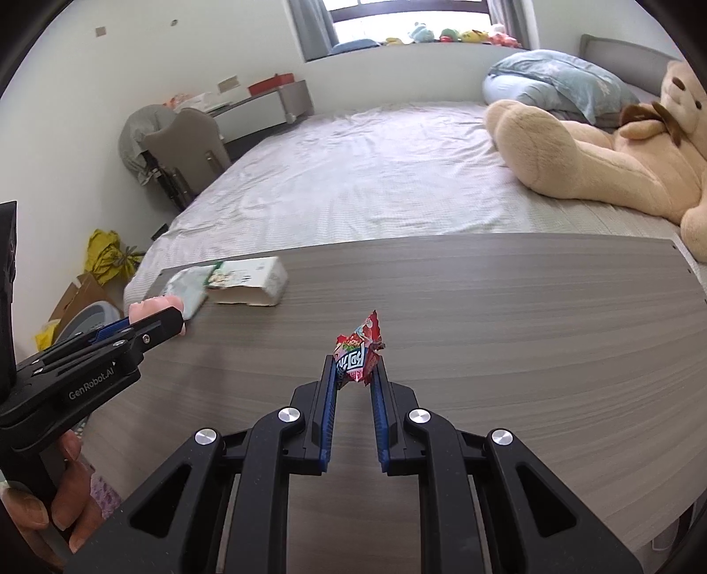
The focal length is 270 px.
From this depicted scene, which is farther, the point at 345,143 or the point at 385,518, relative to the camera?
the point at 345,143

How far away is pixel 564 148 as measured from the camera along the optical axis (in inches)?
12.46

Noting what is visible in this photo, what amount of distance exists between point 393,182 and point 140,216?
159.3cm

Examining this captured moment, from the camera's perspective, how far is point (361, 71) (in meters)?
1.193

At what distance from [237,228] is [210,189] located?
1.500ft

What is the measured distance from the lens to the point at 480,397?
149mm

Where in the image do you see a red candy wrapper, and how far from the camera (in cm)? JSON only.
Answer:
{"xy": [360, 349], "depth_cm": 10.8}

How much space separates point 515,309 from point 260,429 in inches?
7.60

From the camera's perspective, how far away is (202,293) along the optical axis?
0.881 ft

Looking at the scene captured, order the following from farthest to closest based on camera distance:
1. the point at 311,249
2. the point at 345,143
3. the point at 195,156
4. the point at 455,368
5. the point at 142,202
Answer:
the point at 142,202, the point at 195,156, the point at 345,143, the point at 311,249, the point at 455,368

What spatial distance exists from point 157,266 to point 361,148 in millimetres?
680

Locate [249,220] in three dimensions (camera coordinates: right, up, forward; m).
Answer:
(-0.243, 0.176, 0.582)

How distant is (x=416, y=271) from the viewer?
0.233 m

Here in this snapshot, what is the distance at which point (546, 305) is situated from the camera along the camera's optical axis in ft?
0.582

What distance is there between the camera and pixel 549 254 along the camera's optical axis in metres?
0.209

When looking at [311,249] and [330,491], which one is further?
[311,249]

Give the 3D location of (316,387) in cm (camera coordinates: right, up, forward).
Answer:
(-1.4, -3.3, 9.4)

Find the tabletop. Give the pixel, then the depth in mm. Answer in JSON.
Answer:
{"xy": [530, 309], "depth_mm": 179}

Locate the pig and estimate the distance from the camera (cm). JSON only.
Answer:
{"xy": [155, 307], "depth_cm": 14.7}

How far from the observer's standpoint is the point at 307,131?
1108mm
